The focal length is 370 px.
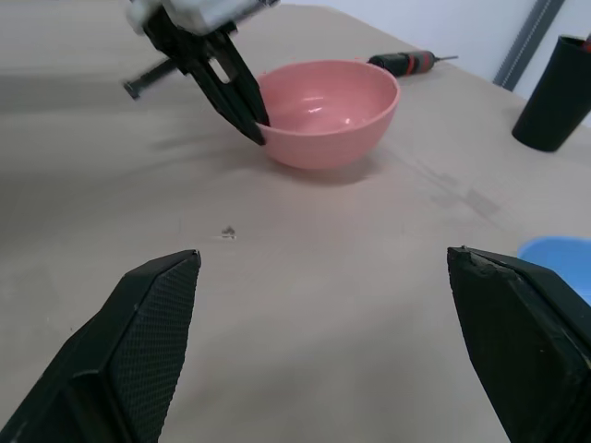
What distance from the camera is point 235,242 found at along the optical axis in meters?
0.251

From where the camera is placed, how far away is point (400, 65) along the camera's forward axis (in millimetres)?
484

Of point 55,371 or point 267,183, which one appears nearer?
point 55,371

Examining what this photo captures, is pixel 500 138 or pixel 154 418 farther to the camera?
pixel 500 138

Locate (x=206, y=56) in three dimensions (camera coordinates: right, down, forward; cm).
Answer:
(-5.9, -11.5, 25.3)

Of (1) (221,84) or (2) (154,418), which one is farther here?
(1) (221,84)

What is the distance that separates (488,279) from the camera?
0.254 ft

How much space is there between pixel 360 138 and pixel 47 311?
0.778 feet

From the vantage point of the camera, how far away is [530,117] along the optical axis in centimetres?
39.3

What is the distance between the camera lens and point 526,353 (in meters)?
0.066

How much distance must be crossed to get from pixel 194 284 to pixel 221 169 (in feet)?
0.710

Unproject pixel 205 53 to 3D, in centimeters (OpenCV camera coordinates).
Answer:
(-5.9, -11.6, 25.0)

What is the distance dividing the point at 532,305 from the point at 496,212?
0.284m

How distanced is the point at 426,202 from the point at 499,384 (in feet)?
0.829

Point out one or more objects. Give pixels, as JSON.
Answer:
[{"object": "blue bowl", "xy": [562, 253]}]

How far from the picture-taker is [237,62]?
26.4 centimetres

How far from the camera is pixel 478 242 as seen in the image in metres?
0.282

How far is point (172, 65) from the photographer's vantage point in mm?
267
